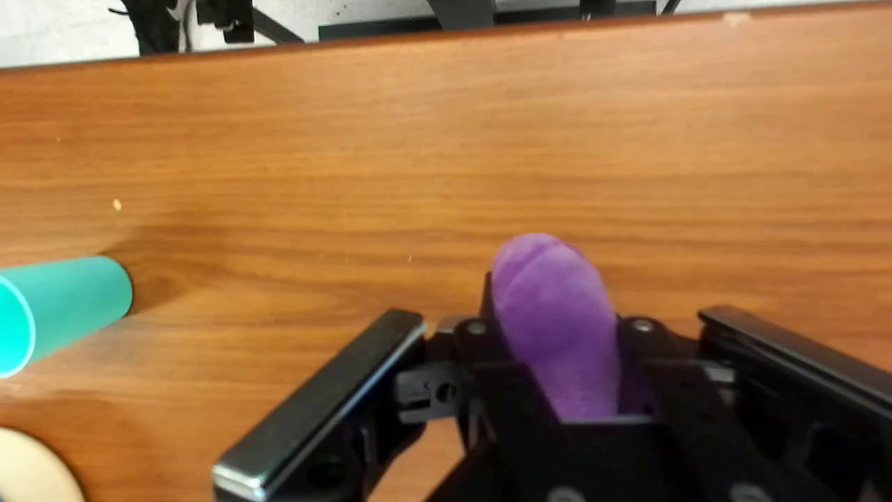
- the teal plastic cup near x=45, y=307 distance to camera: 23.5 cm.
